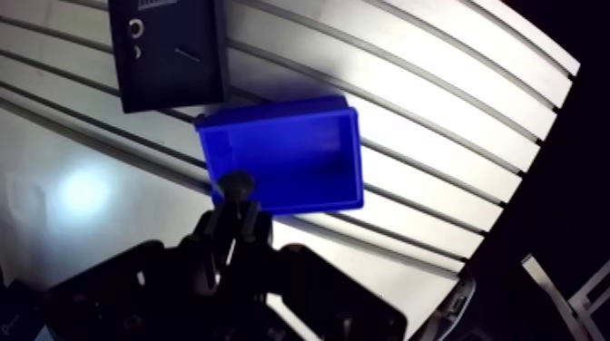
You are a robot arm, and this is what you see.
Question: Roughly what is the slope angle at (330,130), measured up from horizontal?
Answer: 0 deg

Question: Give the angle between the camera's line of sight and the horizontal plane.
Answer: 67 deg

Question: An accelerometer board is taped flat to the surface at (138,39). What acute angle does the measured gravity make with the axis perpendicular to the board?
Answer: 6 deg

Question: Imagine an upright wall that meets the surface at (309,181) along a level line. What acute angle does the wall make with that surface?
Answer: 7 deg

